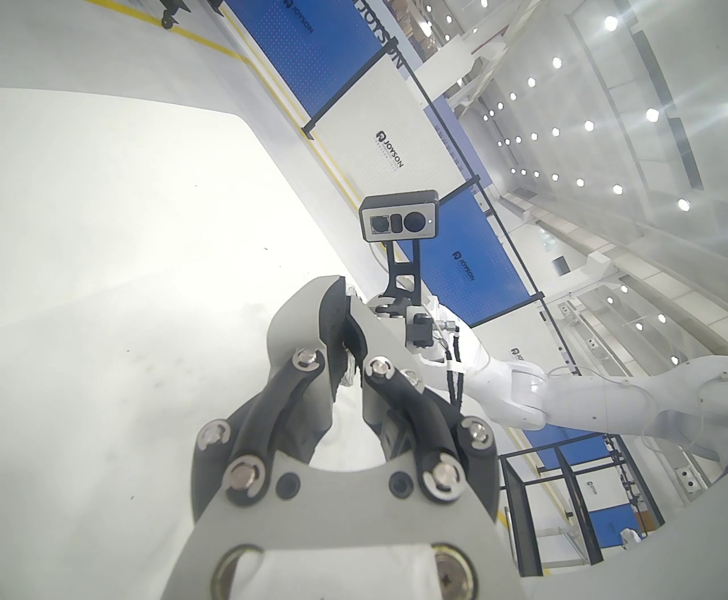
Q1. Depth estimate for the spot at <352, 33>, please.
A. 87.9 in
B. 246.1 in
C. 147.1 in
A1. A. 87.9 in

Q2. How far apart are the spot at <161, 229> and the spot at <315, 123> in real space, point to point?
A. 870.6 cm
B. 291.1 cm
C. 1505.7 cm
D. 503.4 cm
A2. B. 291.1 cm

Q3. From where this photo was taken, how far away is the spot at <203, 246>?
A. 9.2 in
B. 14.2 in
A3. B. 14.2 in

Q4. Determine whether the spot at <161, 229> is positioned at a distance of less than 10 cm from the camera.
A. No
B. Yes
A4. A. No

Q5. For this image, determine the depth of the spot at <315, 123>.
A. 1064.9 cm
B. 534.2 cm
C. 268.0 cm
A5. C. 268.0 cm

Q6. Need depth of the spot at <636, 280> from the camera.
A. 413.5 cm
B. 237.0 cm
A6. A. 413.5 cm

